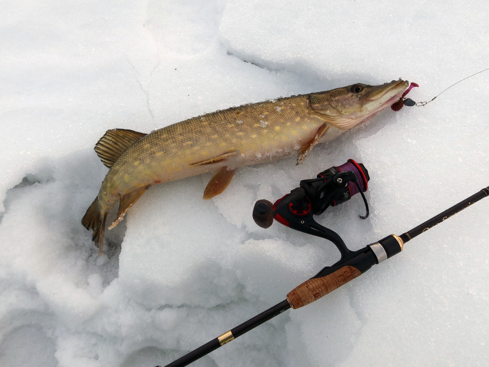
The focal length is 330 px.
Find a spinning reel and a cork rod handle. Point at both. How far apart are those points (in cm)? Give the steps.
Spinning reel: at (316, 202), depth ≈ 41.8 cm
Cork rod handle: at (320, 286), depth ≈ 37.3 cm
Difference in the image plane ≈ 9.3 cm
Depth difference = 41.8 - 37.3 = 4.5 cm
Total distance = sqrt(difference in the image plane^2 + depth difference^2) = sqrt(9.3^2 + 4.5^2) = 10.3 cm
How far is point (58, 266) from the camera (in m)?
0.463
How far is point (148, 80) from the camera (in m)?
0.538
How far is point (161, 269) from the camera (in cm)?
45.3
